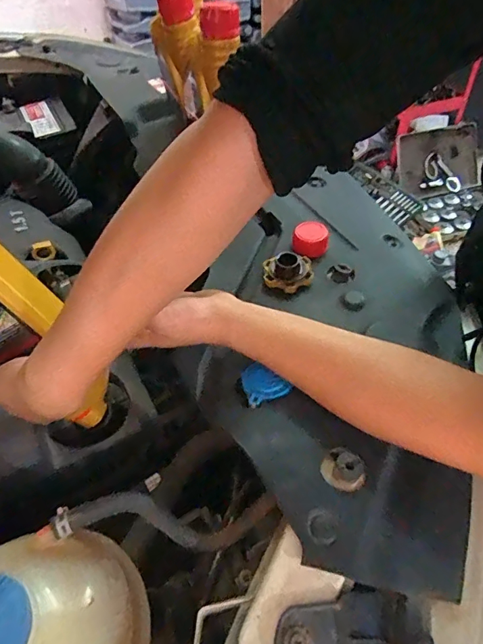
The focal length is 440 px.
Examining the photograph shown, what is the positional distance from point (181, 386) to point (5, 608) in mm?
314

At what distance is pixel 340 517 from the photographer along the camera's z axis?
0.336 meters

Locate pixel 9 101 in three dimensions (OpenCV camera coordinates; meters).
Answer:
(-0.553, -0.527, 1.040)

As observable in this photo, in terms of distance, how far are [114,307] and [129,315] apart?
0.013m

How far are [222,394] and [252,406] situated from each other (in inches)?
1.58

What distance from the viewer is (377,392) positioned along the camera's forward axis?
1.137 ft

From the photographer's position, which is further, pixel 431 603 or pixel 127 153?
pixel 127 153

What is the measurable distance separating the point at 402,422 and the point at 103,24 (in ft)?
8.436

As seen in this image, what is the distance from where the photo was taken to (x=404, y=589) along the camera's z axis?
30.9 cm

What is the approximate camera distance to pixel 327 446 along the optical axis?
376 millimetres

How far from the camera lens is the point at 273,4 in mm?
2120

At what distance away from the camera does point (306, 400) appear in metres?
0.410

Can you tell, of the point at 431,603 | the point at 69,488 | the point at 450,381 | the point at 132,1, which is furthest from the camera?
the point at 132,1

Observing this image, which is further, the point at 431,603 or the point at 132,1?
the point at 132,1

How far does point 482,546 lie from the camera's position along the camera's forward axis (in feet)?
1.077

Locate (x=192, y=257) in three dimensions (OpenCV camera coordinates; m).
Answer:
(-0.035, -0.046, 0.310)

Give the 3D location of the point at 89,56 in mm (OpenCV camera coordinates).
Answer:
(-375, -655, 1075)

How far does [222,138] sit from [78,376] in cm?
21.1

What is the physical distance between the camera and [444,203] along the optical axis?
2.111 metres

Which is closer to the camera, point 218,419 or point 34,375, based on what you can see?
point 34,375

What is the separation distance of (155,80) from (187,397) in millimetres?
700

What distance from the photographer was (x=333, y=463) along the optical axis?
361mm

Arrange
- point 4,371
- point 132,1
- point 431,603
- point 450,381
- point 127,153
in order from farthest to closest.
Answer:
point 132,1
point 127,153
point 4,371
point 450,381
point 431,603
